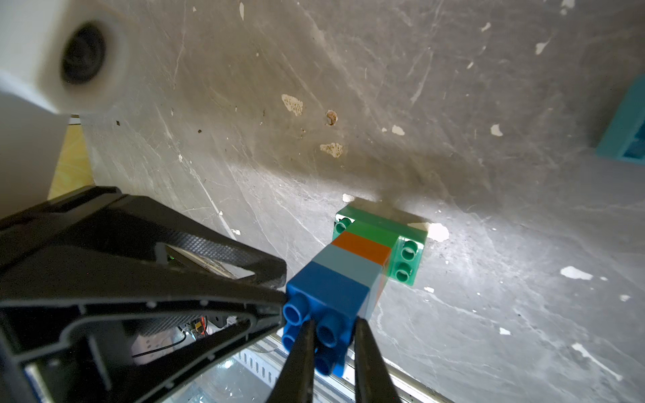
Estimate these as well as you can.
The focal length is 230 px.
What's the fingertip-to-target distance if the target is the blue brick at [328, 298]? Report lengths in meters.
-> 0.015 meters
